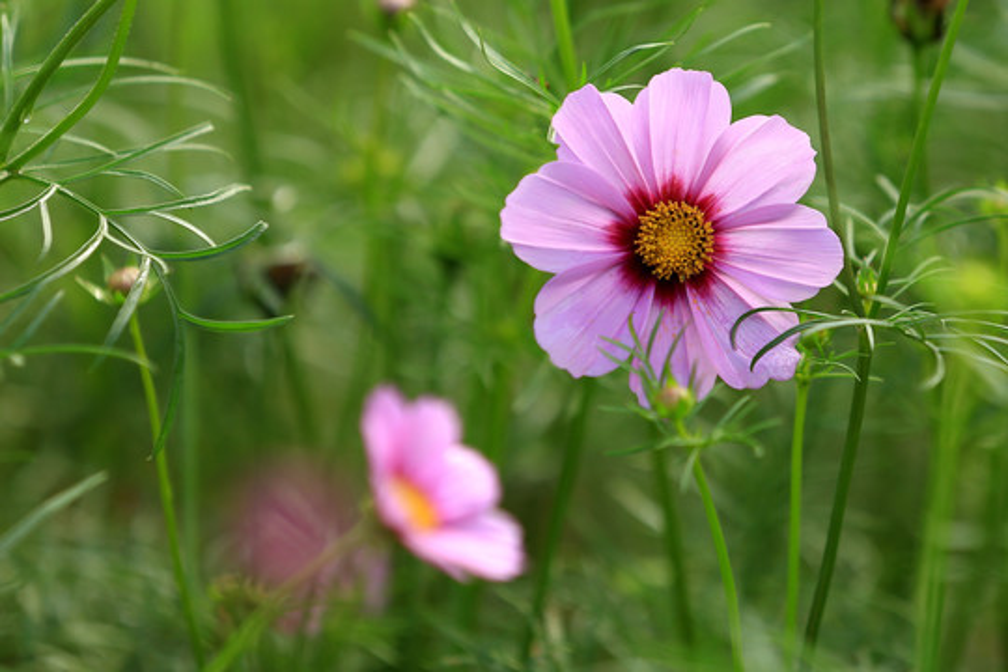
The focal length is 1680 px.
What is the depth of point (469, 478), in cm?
49.8
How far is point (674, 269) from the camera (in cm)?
37.2
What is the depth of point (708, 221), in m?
0.373
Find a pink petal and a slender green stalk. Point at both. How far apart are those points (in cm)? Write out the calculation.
Pink petal: pixel (562, 217), depth ~ 35.8 cm
Slender green stalk: pixel (839, 499), depth ~ 38.0 cm
Offset across the image ~ 8.9 cm
Depth offset = 38.0 - 35.8 = 2.2 cm
Distance = sqrt(offset across the image**2 + depth offset**2) = sqrt(8.9**2 + 2.2**2) = 9.2 cm
